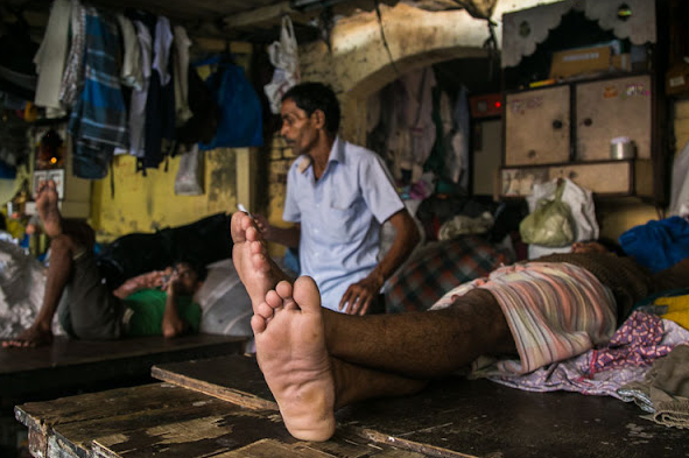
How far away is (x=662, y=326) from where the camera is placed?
1926mm

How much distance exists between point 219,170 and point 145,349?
9.64ft

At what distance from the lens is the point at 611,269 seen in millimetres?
2498

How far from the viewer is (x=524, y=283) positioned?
6.42ft

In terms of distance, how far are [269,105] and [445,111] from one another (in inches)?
101

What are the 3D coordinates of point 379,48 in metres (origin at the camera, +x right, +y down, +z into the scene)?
(0.28, -1.47, 4.79)

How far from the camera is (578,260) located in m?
2.45

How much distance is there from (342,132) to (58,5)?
2259mm

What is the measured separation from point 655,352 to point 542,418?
0.67m

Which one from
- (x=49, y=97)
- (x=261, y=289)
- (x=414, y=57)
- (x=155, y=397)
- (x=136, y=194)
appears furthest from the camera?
(x=136, y=194)

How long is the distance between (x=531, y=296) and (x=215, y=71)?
3.88 m

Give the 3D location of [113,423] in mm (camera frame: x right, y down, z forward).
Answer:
(-543, 458, 1380)

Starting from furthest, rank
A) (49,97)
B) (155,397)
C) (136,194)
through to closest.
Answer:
1. (136,194)
2. (49,97)
3. (155,397)

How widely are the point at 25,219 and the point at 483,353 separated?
26.9ft

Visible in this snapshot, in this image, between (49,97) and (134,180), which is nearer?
(49,97)

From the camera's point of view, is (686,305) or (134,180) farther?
(134,180)

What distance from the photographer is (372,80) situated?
196 inches

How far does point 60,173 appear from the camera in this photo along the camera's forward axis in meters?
8.03

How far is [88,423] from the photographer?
1.39 metres

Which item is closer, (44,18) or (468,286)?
(468,286)

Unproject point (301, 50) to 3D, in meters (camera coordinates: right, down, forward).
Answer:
(-0.38, -1.59, 5.27)

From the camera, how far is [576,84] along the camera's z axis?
12.8 feet

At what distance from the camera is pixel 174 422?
1.37 m
